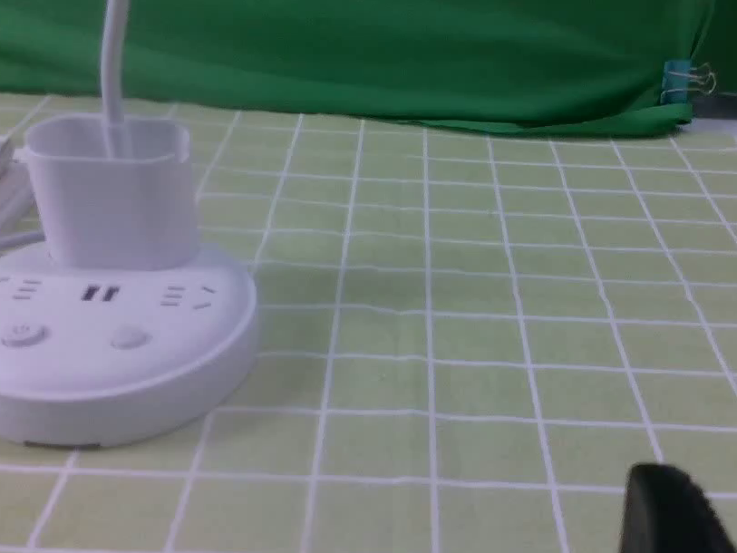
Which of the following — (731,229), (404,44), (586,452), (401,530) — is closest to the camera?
(401,530)

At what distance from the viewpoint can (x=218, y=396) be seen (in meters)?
0.361

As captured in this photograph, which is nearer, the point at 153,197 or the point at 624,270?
the point at 153,197

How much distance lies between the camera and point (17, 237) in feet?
1.522

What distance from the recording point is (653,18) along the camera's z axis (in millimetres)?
669

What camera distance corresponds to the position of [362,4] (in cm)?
68.1

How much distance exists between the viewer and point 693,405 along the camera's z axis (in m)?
0.379

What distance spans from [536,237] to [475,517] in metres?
0.245

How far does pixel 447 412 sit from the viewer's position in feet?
1.205

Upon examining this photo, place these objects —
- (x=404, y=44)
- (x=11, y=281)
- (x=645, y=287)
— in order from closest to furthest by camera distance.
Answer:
(x=11, y=281)
(x=645, y=287)
(x=404, y=44)

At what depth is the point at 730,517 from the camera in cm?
31.9

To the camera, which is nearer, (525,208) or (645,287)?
(645,287)

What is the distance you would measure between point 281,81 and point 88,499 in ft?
1.551

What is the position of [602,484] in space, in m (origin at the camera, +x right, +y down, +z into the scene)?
(0.097, 0.086, 0.332)

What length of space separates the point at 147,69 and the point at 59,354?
43.6cm

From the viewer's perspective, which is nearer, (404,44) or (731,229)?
(731,229)

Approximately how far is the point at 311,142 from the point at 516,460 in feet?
1.190

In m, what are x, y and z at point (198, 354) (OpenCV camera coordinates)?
(-0.071, 0.033, 0.351)

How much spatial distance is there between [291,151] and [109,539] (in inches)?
14.67

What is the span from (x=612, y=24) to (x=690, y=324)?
332 mm

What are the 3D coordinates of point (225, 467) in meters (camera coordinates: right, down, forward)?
(-0.057, 0.077, 0.333)

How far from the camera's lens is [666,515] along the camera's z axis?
98mm

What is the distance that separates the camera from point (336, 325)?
1.385 feet
